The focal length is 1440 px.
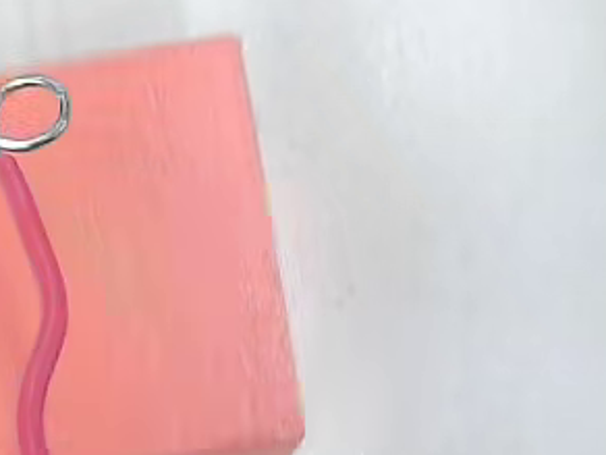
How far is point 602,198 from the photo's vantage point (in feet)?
0.730

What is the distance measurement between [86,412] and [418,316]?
6.7cm

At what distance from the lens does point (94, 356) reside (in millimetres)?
167

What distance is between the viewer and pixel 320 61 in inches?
8.83

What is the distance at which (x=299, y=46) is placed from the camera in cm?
22.5

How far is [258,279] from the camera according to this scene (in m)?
0.169

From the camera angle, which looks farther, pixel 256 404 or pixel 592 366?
pixel 592 366

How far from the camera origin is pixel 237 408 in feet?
0.546

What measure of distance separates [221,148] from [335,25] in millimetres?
60

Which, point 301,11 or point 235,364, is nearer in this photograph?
point 235,364

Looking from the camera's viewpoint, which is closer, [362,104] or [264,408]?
[264,408]

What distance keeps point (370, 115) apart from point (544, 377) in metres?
0.049

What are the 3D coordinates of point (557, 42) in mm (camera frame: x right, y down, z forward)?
(42, -30, 228)

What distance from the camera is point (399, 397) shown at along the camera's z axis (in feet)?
0.702

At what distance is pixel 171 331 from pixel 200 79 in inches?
1.21

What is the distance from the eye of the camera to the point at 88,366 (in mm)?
166

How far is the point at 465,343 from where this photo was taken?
0.216 meters

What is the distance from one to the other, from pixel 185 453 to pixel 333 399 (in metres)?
0.050

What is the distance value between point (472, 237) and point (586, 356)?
0.084 ft

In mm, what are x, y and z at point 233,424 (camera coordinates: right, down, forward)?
(-8, 23, 166)

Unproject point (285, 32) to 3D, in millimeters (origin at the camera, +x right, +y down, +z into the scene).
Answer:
(-3, -31, 225)
